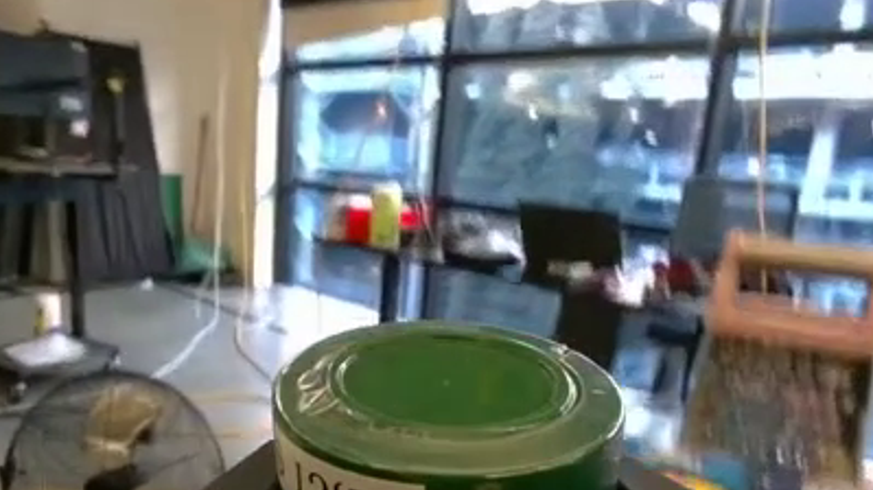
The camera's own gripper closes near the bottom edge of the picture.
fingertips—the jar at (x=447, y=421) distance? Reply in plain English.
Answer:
That's about 2.8 centimeters.
